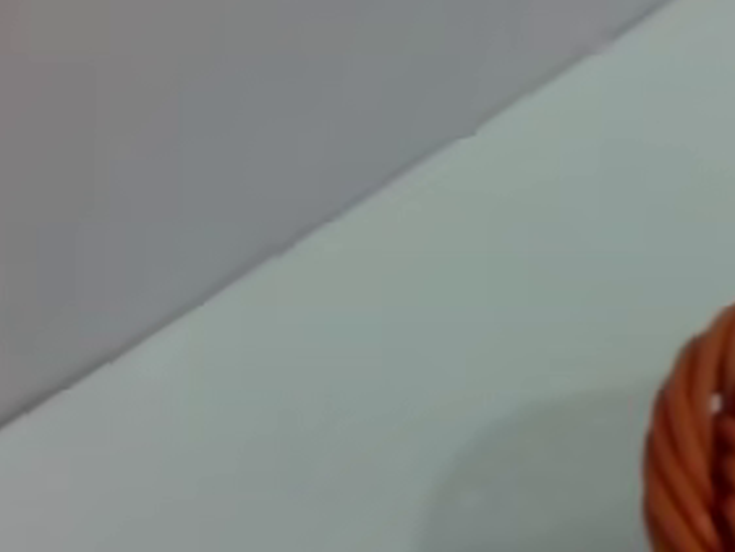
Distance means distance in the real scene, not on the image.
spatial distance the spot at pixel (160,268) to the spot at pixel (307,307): 3.6 cm
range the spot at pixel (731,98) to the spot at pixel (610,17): 3.8 cm
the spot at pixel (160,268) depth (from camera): 36.5 cm
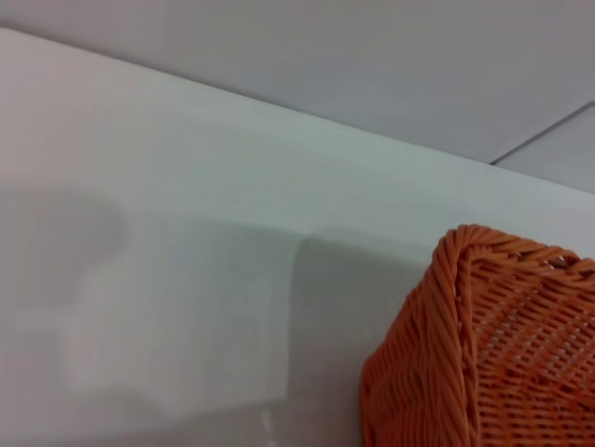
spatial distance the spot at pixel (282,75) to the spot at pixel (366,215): 11.5 cm
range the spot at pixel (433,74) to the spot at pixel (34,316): 26.8 cm
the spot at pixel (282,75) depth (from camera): 36.2 cm
